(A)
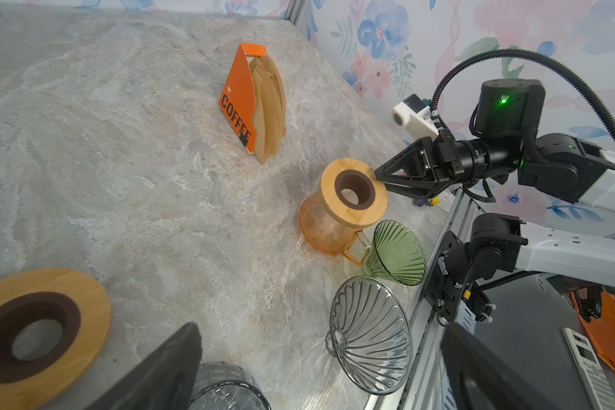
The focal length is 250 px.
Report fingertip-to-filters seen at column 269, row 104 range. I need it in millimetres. 361
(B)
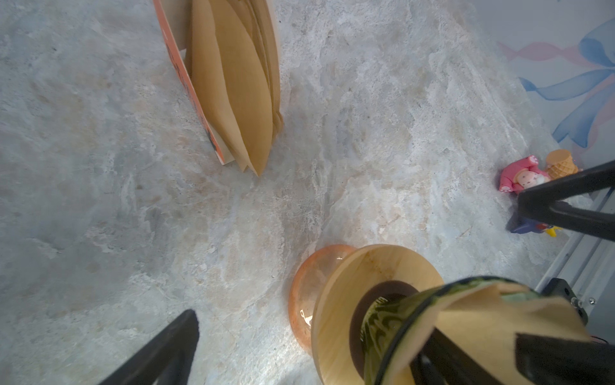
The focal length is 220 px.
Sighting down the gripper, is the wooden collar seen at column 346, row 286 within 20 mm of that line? no
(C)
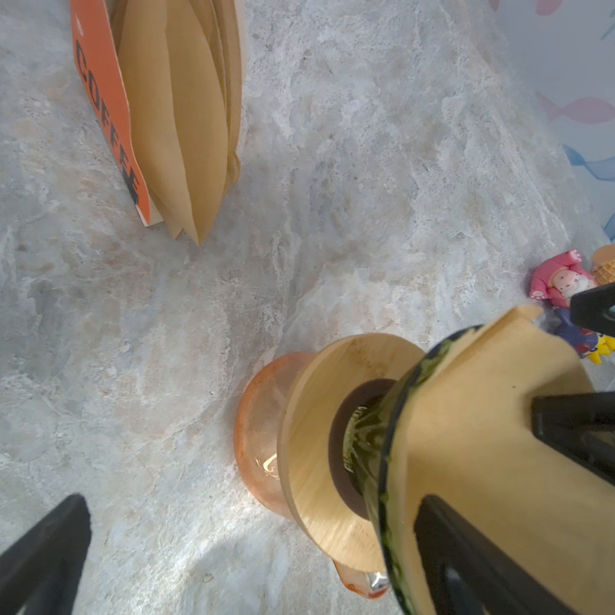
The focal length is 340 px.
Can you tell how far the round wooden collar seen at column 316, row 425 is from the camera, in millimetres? 151
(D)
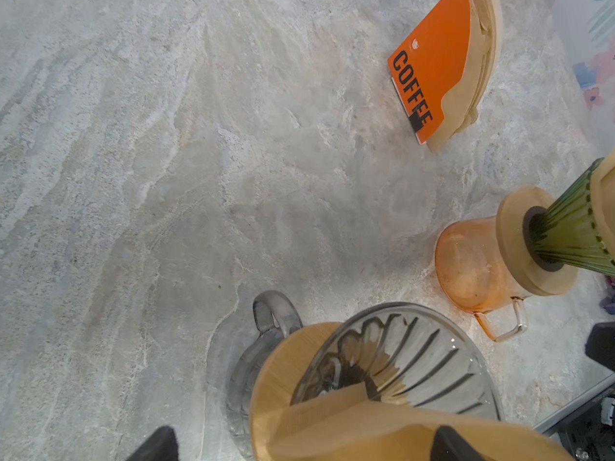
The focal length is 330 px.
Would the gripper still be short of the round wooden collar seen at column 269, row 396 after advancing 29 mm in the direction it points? yes
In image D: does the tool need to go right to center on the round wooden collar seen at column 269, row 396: no
